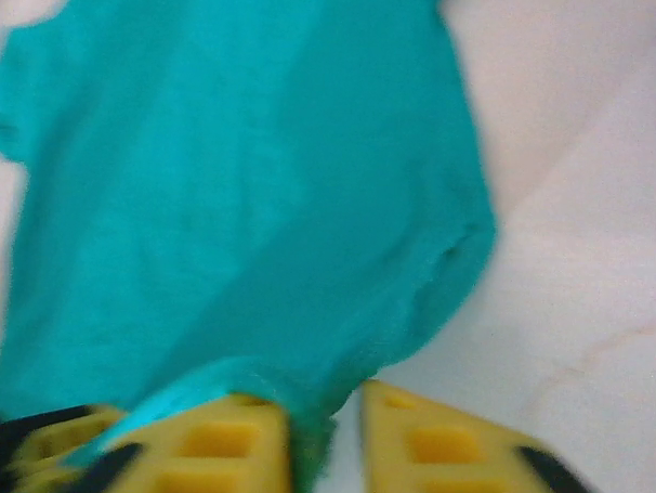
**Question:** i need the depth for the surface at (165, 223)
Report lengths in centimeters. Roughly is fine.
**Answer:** About 33 cm

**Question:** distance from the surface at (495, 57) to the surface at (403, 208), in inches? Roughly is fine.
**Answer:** About 4 in

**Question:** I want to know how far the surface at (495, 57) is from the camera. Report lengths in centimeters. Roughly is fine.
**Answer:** About 27 cm

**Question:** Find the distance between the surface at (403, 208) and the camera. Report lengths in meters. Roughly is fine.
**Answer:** About 0.27 m

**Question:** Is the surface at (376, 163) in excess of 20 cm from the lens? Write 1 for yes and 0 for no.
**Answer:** 1

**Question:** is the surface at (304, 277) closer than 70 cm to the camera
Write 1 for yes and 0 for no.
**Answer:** 1

